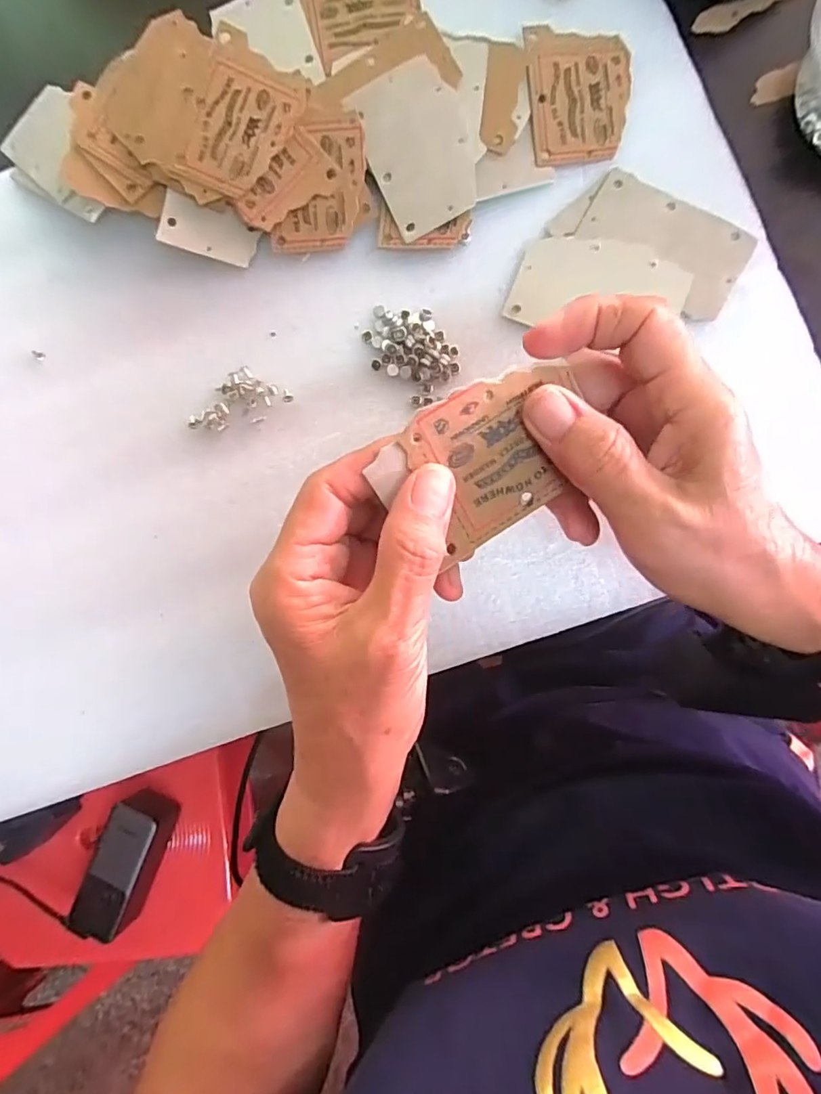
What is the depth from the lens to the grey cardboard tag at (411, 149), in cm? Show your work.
Opposite edges: (386, 72), (456, 218)
Physical size parallel to the image plane ≈ 8.7 cm
Size in pixels = √((456 − 386)² + (218 − 72)²) = 162 px
Focal length ≈ 530 px
Distance from the camera = focal length × physical size ÷ size in pixels = 530 × 8.7 ÷ 162 = 28.5 cm
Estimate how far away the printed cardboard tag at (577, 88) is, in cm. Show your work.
Opposite edges: (575, 33), (575, 165)
Physical size parallel to the image plane ≈ 7.1 cm
Size in pixels = 165 − 33 = 132 px
Distance from the camera = focal length × physical size ÷ size in pixels = 530 × 7.1 ÷ 132 = 28.5 cm
